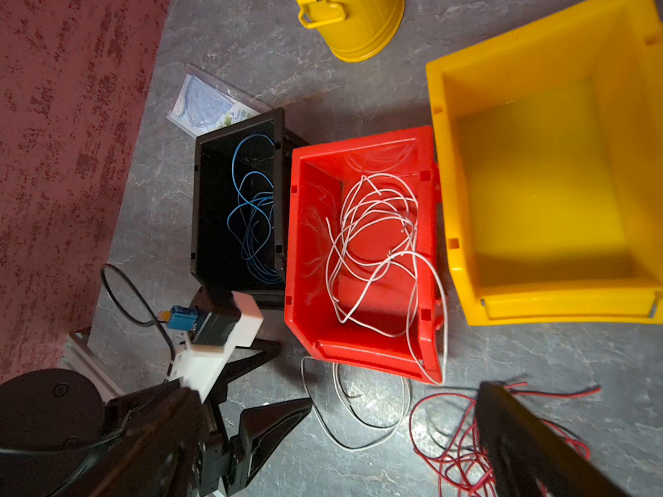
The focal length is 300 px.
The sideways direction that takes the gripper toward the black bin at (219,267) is left.
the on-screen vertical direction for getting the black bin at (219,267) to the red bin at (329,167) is up
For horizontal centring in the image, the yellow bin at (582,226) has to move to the left.
